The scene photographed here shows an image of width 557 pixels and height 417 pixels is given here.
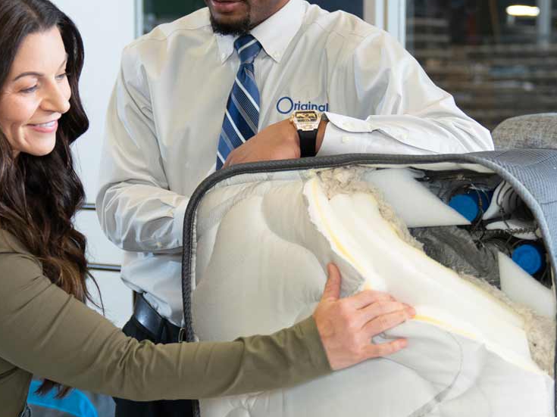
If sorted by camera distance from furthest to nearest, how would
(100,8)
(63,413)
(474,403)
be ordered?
(100,8) > (63,413) > (474,403)

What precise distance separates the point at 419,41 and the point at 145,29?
1.00 meters

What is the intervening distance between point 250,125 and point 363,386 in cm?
48

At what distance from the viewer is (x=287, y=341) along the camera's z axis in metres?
1.11

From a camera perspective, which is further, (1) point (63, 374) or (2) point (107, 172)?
(2) point (107, 172)

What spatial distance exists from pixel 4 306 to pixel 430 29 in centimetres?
240

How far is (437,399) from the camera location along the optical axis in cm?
107

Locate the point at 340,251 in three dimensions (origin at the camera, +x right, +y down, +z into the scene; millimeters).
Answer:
(63, 43, 1095)

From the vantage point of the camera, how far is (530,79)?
3238 mm

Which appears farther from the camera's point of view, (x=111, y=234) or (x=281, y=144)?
(x=111, y=234)

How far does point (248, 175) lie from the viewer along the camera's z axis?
120 centimetres

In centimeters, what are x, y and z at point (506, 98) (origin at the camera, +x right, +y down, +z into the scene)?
(70, -34, 329)

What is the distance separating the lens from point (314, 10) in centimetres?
151

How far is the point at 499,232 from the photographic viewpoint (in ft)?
3.60

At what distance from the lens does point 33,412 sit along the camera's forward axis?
7.90ft

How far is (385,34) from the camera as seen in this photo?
1450 mm

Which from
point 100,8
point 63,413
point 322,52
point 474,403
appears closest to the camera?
point 474,403

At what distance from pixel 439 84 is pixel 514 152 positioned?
2330mm

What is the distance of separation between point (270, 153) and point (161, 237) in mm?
233

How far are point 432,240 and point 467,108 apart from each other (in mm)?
2294

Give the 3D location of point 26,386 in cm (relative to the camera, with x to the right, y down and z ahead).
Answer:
(-31, 22, 136)

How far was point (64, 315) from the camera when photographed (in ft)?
3.81
